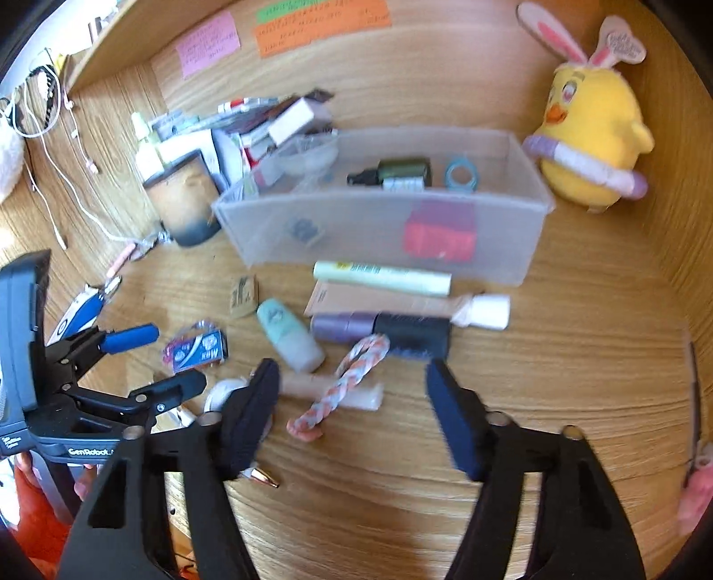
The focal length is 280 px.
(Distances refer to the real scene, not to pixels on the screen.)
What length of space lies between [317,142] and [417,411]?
30.8 cm

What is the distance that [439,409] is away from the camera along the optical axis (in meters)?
0.09

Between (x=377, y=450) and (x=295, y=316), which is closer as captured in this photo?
(x=377, y=450)

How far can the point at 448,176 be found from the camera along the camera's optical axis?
0.26 metres

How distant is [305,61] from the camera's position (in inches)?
11.77

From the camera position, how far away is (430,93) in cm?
29.8

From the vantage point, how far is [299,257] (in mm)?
238

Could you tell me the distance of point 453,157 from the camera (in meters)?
0.26

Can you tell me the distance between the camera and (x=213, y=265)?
288 mm

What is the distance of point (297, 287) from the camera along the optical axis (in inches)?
9.16

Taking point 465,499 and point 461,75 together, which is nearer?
point 465,499

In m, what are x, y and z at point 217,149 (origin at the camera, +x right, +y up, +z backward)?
(-0.180, 0.198, -0.300)

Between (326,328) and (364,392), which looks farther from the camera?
(326,328)

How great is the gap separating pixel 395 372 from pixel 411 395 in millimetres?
18

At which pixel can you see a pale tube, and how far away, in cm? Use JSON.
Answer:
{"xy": [362, 395], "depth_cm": 13.8}

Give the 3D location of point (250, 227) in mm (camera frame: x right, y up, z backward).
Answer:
(-87, 60, -221)

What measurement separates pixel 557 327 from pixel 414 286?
111 millimetres

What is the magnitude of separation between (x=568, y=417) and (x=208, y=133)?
0.45 meters

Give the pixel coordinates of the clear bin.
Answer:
(383,243)
